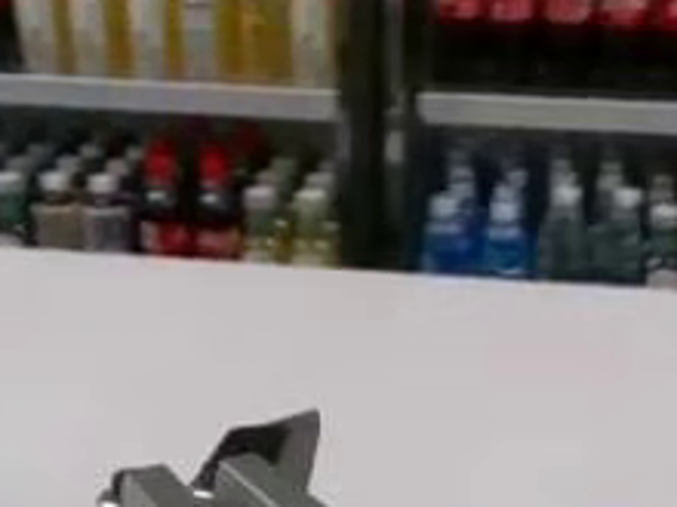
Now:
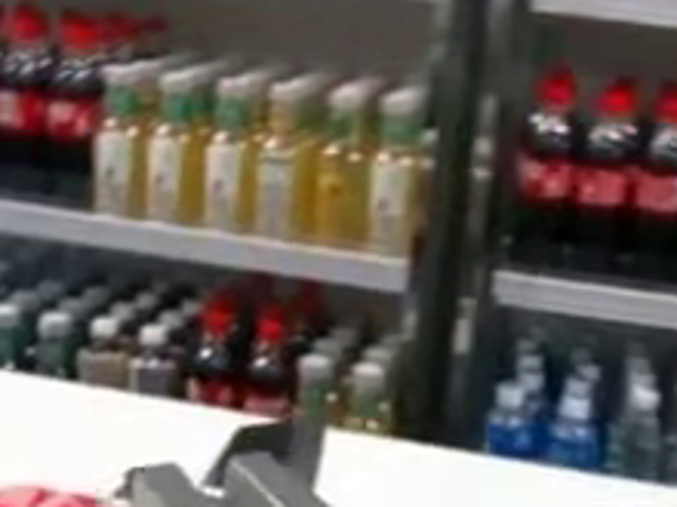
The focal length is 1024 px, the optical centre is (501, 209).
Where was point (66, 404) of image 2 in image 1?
[48, 262]
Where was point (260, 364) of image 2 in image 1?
[207, 199]
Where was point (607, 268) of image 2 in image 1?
[524, 81]
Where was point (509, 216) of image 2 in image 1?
[427, 39]
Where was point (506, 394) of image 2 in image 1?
[440, 205]
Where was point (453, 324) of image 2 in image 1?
[385, 140]
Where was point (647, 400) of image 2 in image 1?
[571, 197]
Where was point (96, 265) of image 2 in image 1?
[35, 123]
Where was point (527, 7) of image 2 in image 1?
out of view
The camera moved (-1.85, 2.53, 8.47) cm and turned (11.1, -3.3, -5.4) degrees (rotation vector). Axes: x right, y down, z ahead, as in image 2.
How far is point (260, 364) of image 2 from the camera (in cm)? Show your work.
In image 1: (207, 199)
Lens distortion: small
Corrected for the turn = (207, 199) rotated by (-11.1, 3.3, 5.4) degrees = (259, 373)
Disparity in y = 373 − 364 = 9 px, too small to triangulate
Depth ≈ 128.9 cm
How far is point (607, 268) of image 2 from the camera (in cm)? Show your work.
In image 1: (524, 81)
Lens distortion: small
Corrected for the turn = (524, 81) rotated by (-11.1, 3.3, 5.4) degrees = (586, 285)
Disparity in x = 586 − 607 = -21 px
Pixels from centre = 586 − 501 = 85 px
Depth = (focal length × move right − pixels from centre × move ahead) / disparity = (1024 × (-1.85) − 85 × 8.47) / (-21) = (-1894.4 − 719.95) / (-21) = -2614.35 / (-21) = 124.5 cm
